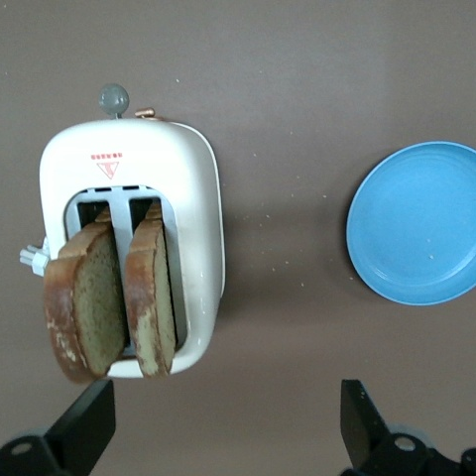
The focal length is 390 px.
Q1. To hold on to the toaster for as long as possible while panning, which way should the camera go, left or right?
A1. left

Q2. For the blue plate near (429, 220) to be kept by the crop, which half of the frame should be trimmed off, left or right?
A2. left

